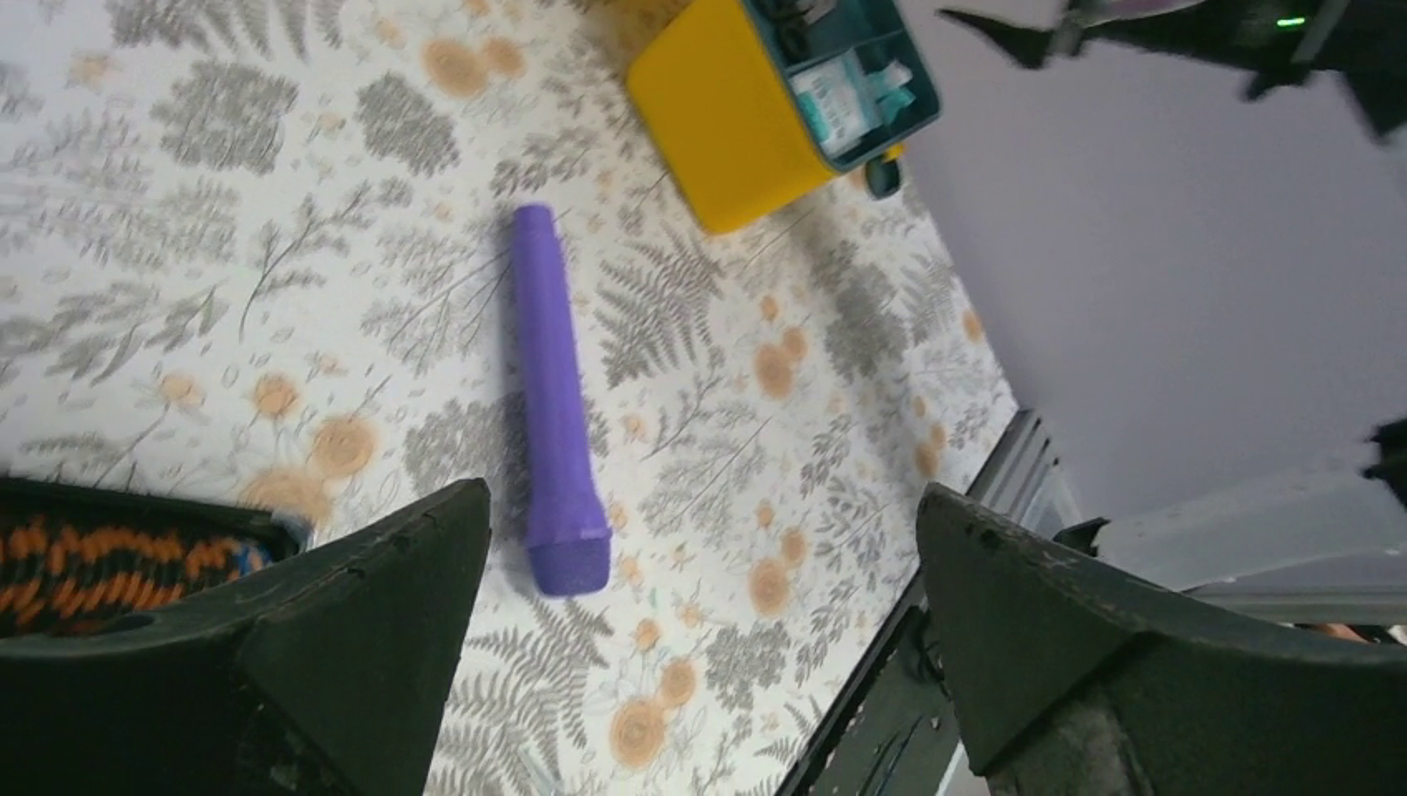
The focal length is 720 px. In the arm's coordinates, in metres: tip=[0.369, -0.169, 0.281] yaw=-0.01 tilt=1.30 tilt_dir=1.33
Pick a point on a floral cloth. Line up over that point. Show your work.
Floral cloth: pixel (276, 156)
Where the gripper would land: (341, 585)
Offset right in the image ≈ -0.068 m
Offset up in the image ≈ 0.209 m
Image right, in the arm's axes = (cos(yaw), sin(yaw)) = (cos(-0.01), sin(-0.01)) = (1.000, -0.010)
Image up, in the arm's axes = (-sin(yaw), cos(yaw)) = (0.010, 1.000)
Move = offset right * image right + offset up * image up = -0.068 * (1.000, -0.010) + 0.209 * (0.010, 1.000) = (-0.066, 0.210) m
Goal = tip + move = (0.369, -0.169) + (-0.066, 0.210) = (0.303, 0.041) m
Distance to move = sqrt((-0.066)^2 + 0.210^2) = 0.220 m
Lined up already (within 0.02 m)? 0.220 >= 0.02, so no
